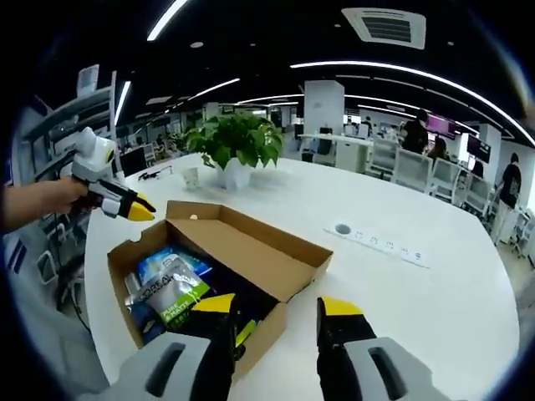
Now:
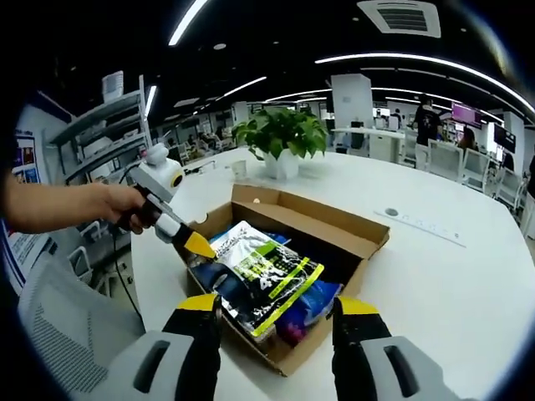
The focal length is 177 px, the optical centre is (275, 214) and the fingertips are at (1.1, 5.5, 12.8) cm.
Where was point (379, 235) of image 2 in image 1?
[320, 260]
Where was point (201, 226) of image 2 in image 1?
[134, 246]
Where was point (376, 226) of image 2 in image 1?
[318, 250]
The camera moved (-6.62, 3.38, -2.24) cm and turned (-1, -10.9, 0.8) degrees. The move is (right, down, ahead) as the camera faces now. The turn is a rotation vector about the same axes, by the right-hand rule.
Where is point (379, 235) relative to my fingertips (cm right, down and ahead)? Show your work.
Match in image 1: (320, 260)
Lens distortion: noticeable, but triangulation still works here
With the camera's turn undone = (320, 260) rotated by (1, 10.9, -0.8) degrees = (359, 259)
Parallax in y = 259 - 235 = 24 px
Pixels from centre = 259 - 214 = 45 px
Depth = (focal length * move down - pixels from centre * move ahead) / parallax = (177 * 3.38 - 45 * (-2.24)) / 24 = (598.26 - (-100.8)) / 24 = 699.06 / 24 = 29.1 cm
Right of the camera ~ 19.7 cm
Down from the camera ~ 3.9 cm
Offset = (right, down, depth) - fingertips = (19.7, 3.9, 29.1) - (1.1, 5.5, 12.8) = (18.6, -1.6, 16.3) cm
Between the fingers? no
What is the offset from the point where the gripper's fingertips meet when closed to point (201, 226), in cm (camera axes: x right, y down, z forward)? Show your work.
Match in image 1: (134, 246)
Lens distortion: too large to triangulate
Depth ~ 32.8 cm
Right of the camera ~ -14.7 cm
Down from the camera ~ 2.4 cm
Offset = (right, down, depth) - fingertips = (-14.7, 2.4, 32.8) - (1.1, 5.5, 12.8) = (-15.8, -3.1, 20.0) cm
Between the fingers? no
